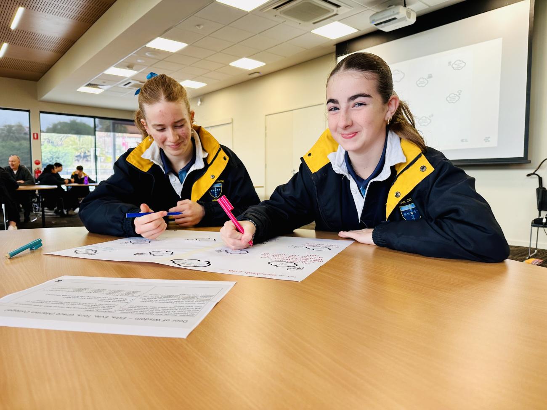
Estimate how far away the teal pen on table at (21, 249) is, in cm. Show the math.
Edges: (6, 258), (42, 242)
Real size ≈ 10.0 cm
Size in pixels = √((42 − 6)² + (258 − 242)²) = 39 px
Focal length ≈ 360 px
Depth = focal length × real size / size in pixels = 360 × 10.0 / 39 = 92.3 cm
